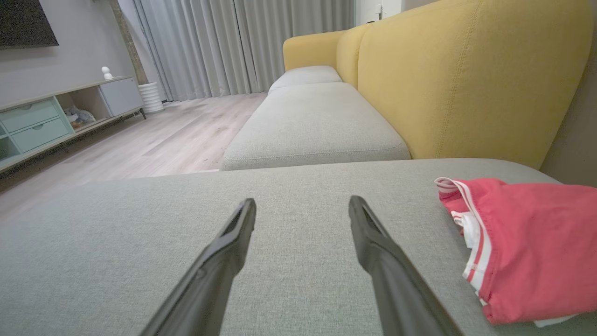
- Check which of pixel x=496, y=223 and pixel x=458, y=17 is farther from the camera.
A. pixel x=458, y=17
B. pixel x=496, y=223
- A
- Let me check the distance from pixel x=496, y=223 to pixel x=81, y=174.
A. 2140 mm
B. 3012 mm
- A
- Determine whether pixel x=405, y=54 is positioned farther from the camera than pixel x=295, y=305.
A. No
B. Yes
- B
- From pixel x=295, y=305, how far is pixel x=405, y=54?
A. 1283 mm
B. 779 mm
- B
